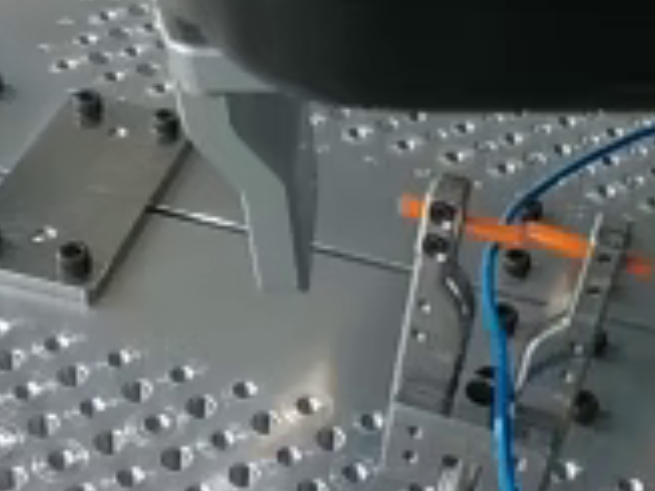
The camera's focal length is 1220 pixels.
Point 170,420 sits 37cm from the camera.
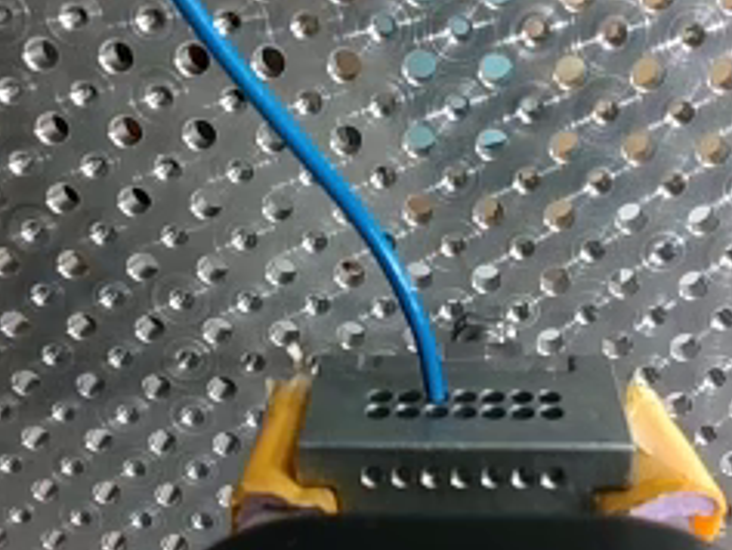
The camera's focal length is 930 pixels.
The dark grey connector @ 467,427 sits 11cm from the camera.
